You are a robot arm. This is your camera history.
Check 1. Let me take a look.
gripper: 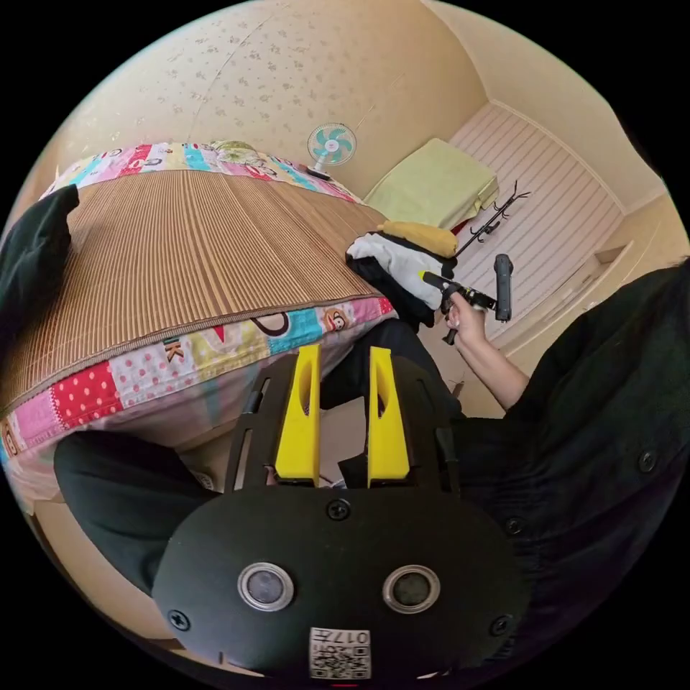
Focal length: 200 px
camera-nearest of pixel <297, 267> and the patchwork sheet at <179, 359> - The patchwork sheet at <179, 359>.
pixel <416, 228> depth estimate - 645 millimeters.
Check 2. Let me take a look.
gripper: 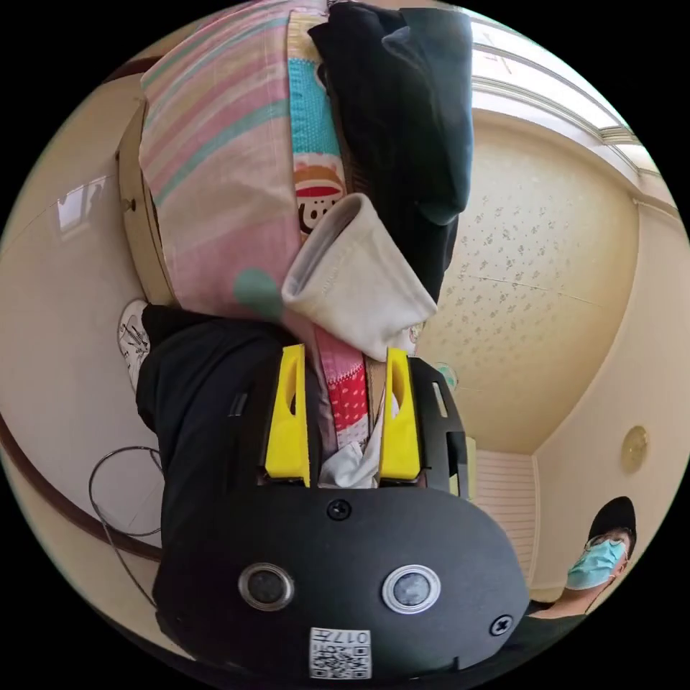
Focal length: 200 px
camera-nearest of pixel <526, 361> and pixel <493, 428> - Pixel <526, 361>.
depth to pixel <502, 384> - 1924 millimeters.
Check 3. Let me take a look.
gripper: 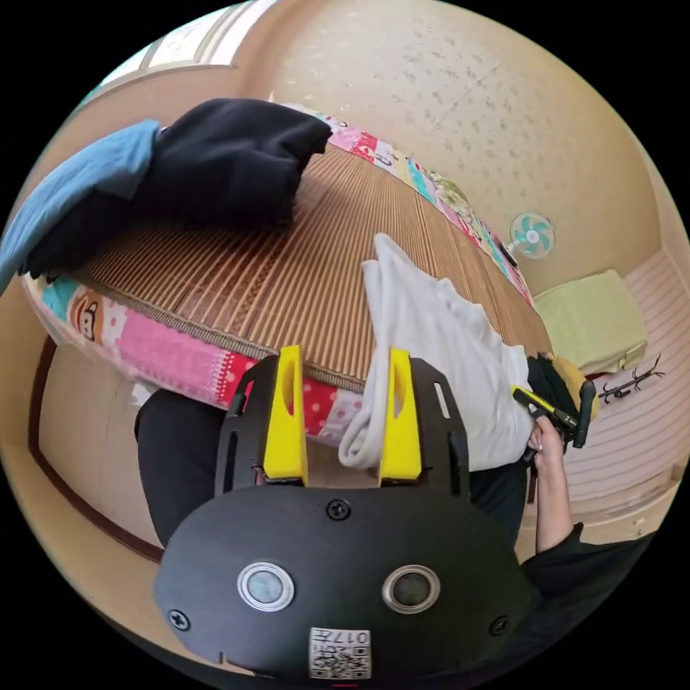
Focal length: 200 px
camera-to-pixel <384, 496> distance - 49 millimeters.
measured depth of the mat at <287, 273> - 234 millimeters.
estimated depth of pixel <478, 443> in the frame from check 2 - 2624 millimeters.
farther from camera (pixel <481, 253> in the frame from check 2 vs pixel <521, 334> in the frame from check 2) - Pixel <521, 334> in the frame from check 2.
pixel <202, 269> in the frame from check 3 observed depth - 183 millimeters.
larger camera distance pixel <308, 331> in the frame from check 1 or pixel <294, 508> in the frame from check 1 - Pixel <308, 331> in the frame from check 1.
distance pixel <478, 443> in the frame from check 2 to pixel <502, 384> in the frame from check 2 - 1303 millimeters.
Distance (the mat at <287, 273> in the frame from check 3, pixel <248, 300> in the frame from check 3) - 63 millimeters.
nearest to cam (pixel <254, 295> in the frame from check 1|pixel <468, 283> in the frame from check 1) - Pixel <254, 295> in the frame from check 1.
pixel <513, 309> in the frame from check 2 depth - 1450 millimeters.
